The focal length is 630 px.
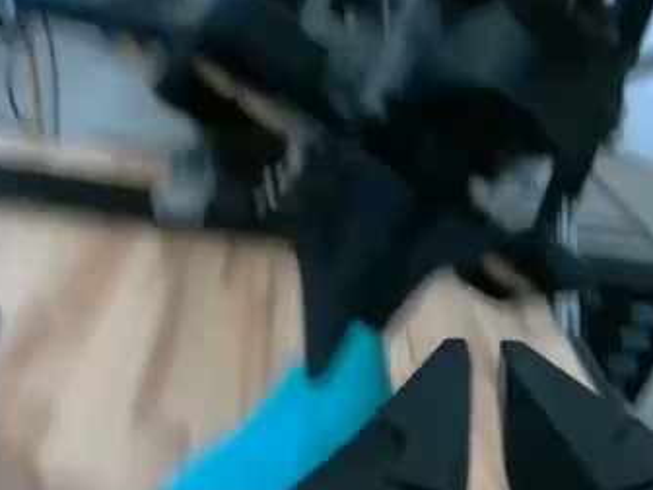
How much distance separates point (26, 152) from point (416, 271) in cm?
66.6

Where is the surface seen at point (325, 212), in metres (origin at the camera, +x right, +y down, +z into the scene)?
(0.000, -0.012, 0.234)

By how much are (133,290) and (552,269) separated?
0.42 m

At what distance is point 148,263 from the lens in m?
0.63

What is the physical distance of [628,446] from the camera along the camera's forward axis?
2.48 inches

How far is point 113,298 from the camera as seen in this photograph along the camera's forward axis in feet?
1.89

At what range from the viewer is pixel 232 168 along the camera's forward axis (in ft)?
2.33

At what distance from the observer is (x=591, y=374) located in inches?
23.34

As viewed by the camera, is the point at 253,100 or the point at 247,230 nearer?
the point at 253,100

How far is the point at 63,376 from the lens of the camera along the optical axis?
48.6cm

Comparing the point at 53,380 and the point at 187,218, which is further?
the point at 187,218

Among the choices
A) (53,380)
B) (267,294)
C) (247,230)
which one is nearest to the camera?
(53,380)

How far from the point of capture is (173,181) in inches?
28.97

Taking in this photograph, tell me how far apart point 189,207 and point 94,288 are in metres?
0.15

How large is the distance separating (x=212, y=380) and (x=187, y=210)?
243 millimetres

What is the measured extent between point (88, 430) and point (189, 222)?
0.29 meters

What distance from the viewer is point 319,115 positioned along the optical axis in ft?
0.72

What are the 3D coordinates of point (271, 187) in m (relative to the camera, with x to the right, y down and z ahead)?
(-0.057, -0.062, 0.702)

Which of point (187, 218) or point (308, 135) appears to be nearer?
point (308, 135)

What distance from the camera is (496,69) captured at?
200 millimetres

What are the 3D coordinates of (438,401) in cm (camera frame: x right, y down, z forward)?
(1.4, 2.0, 7.8)

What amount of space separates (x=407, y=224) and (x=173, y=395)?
32.1cm

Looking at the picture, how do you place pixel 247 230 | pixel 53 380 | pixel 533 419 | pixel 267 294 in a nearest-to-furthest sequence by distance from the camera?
pixel 533 419
pixel 53 380
pixel 267 294
pixel 247 230
